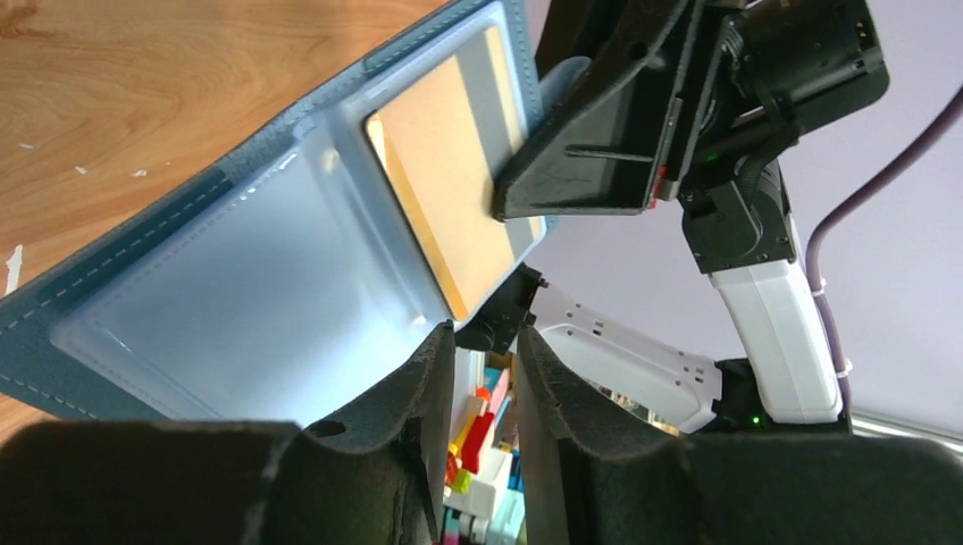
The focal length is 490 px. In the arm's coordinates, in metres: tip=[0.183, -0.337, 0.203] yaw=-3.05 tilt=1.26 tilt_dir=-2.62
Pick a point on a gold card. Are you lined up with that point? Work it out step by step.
Gold card: at (446, 130)
Spot straight below the gripper: (397, 315)
Offset right in the image: about 0.016 m
Offset up in the image: about 0.057 m
Image right, in the arm's axes = (cos(yaw), sin(yaw)) = (cos(-3.05), sin(-3.05)) = (-0.996, -0.091)
Image up, in the arm's axes = (-sin(yaw), cos(yaw)) = (0.091, -0.996)
Move = offset right * image right + offset up * image up = 0.016 * (-0.996, -0.091) + 0.057 * (0.091, -0.996) = (-0.011, -0.058) m
Goal = tip + move = (0.183, -0.337) + (-0.011, -0.058) = (0.172, -0.395) m
Length of the move = sqrt((-0.011)^2 + (-0.058)^2) = 0.059 m
Lined up (within 0.02 m)? 0.059 >= 0.02, so no
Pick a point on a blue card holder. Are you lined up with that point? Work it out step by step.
Blue card holder: at (199, 263)
Spot straight below the gripper: (397, 315)
Offset right in the image: about -0.051 m
Offset up in the image: about 0.040 m
Image right, in the arm's axes = (cos(yaw), sin(yaw)) = (cos(-3.05), sin(-3.05)) = (-0.996, -0.091)
Image up, in the arm's axes = (-sin(yaw), cos(yaw)) = (0.091, -0.996)
Move = offset right * image right + offset up * image up = -0.051 * (-0.996, -0.091) + 0.040 * (0.091, -0.996) = (0.054, -0.035) m
Goal = tip + move = (0.183, -0.337) + (0.054, -0.035) = (0.237, -0.372) m
Length of the move = sqrt(0.054^2 + (-0.035)^2) = 0.064 m
Lined up (within 0.02 m)? 0.064 >= 0.02, so no
